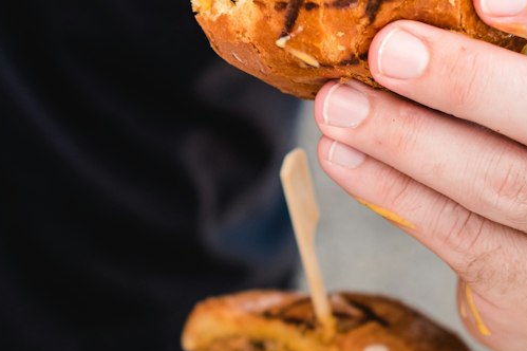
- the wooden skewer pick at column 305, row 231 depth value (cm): 71.6
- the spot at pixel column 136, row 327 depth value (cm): 92.4
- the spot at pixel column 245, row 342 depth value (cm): 78.3
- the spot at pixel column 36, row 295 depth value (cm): 91.9
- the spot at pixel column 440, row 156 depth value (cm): 61.2
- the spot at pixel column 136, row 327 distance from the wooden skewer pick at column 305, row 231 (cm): 22.1
